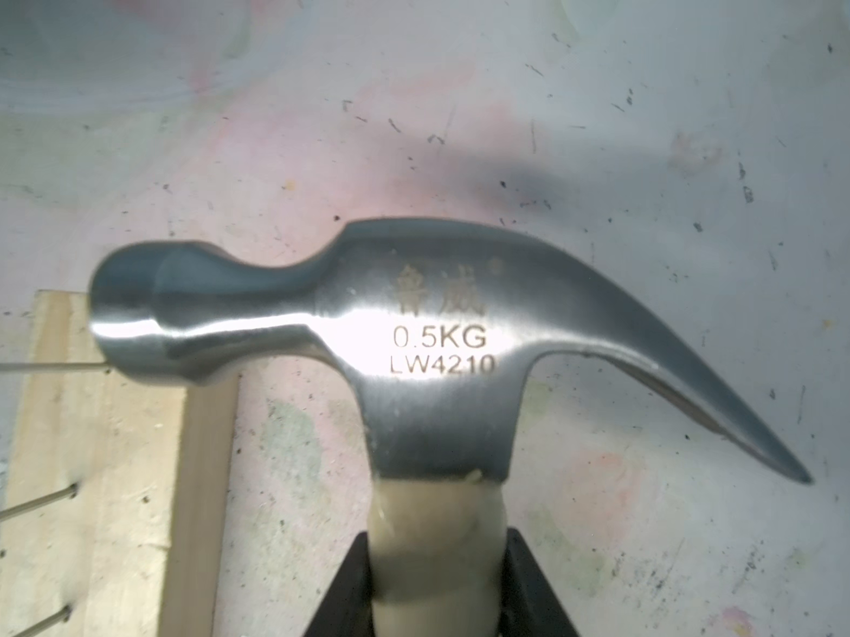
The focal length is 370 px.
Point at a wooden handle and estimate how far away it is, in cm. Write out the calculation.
Location: (436, 524)
Edge pixels: (371, 564), (501, 564)
Span in pixels = 501 - 371 = 130 px
Actual span ≈ 2.7 cm
Distance = focal length · actual span / span in pixels = 370 · 2.7 / 130 = 7.7 cm
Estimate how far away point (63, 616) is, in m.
0.161
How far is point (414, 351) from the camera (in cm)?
6.5
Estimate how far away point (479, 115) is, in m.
0.215
